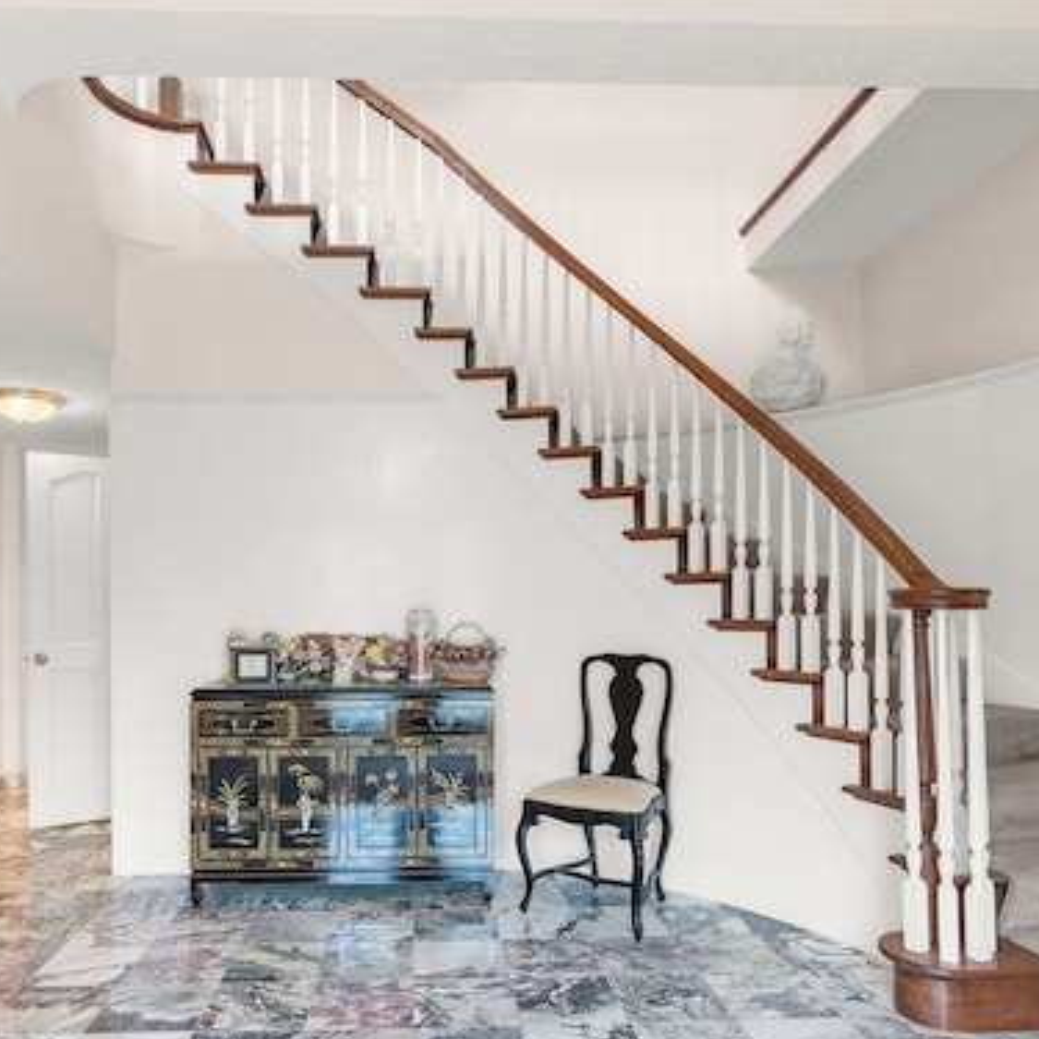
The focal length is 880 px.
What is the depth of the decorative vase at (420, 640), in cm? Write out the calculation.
Edges: (420, 607), (424, 682)
Real size ≈ 34.9 cm
Size in pixels = √((424 - 420)² + (682 - 607)²) = 75 px
Distance from the camera = focal length · real size / size in pixels = 880 · 34.9 / 75 = 409.5 cm
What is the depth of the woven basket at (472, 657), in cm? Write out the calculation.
Edges: (433, 653), (503, 653)
Real size ≈ 31.5 cm
Size in pixels = 503 - 433 = 70 px
Distance from the camera = focal length · real size / size in pixels = 880 · 31.5 / 70 = 396.0 cm
